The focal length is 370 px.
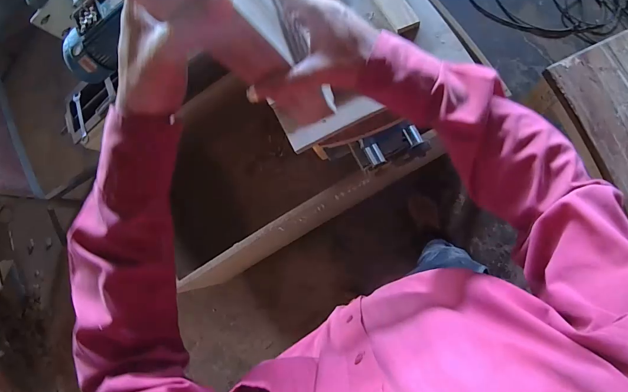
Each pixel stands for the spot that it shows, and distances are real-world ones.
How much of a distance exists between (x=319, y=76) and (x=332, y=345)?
28.6 cm

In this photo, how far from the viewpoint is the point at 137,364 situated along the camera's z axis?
0.284 meters

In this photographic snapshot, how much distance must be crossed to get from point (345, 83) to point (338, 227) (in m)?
1.188

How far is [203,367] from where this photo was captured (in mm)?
1615

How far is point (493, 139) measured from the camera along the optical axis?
0.309 m

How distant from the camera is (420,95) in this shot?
323 mm

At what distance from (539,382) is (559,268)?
0.350 feet

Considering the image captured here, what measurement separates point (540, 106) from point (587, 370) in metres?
0.942

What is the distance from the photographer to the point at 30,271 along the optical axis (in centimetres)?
185.6

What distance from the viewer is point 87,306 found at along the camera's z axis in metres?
0.272

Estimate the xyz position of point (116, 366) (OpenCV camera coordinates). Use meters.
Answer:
(-0.183, 0.145, 0.267)

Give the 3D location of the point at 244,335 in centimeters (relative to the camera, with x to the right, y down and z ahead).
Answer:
(-33.2, 64.1, 159.1)

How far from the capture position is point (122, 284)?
27.4cm

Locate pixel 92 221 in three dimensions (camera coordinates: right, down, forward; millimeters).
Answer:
(-190, 16, 271)

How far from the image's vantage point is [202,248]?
166.7cm

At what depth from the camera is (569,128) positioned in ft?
2.543
